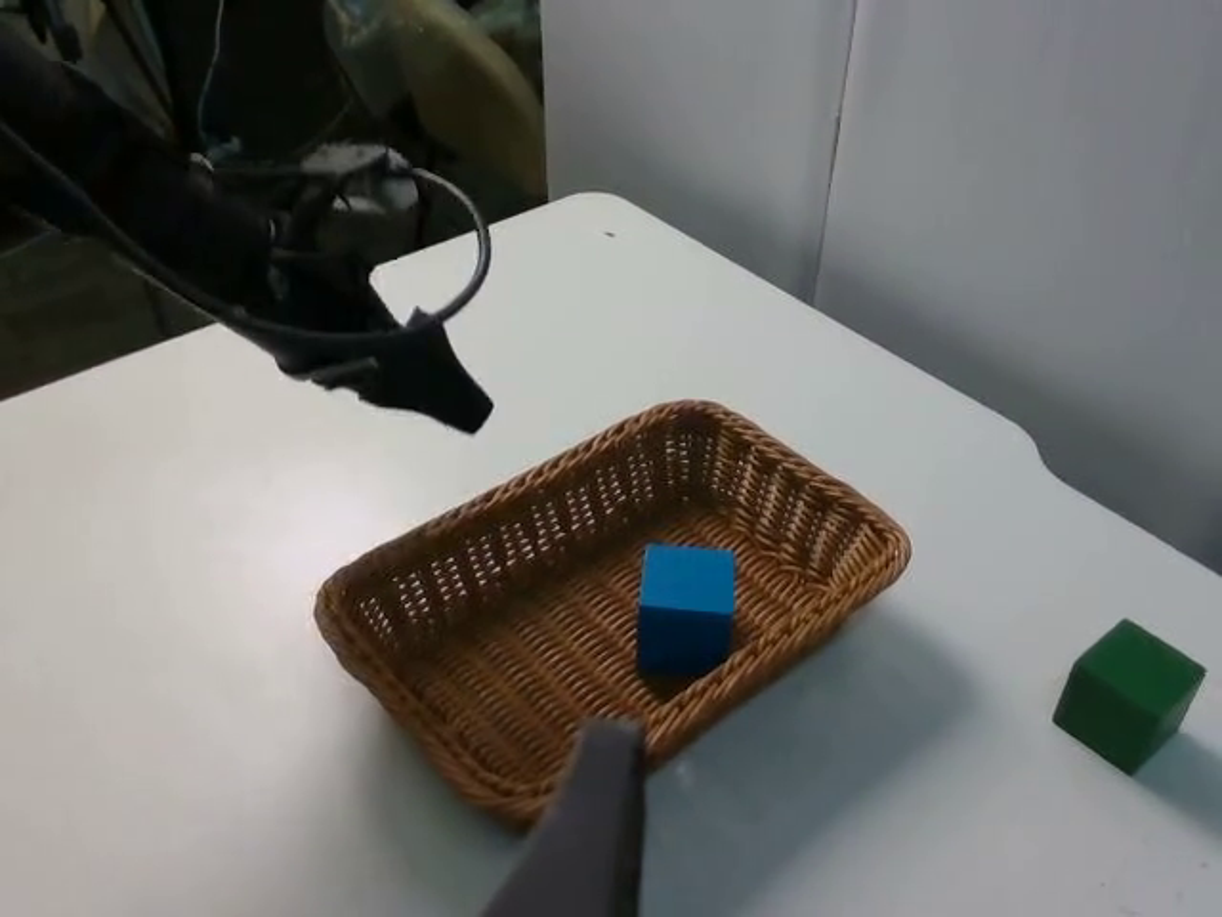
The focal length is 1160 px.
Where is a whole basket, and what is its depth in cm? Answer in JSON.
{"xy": [478, 621], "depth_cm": 68.5}
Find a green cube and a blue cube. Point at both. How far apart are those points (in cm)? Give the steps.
Green cube: pixel (1131, 694), depth ≈ 60.5 cm
Blue cube: pixel (686, 604), depth ≈ 62.3 cm
Difference across the image ≈ 23.2 cm
Depth difference = 62.3 - 60.5 = 1.8 cm
Straight-line distance = sqrt(difference across the image^2 + depth difference^2) = sqrt(23.2^2 + 1.8^2) = 23.3 cm
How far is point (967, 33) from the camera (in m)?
0.811
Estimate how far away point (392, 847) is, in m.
0.584
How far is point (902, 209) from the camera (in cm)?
92.5
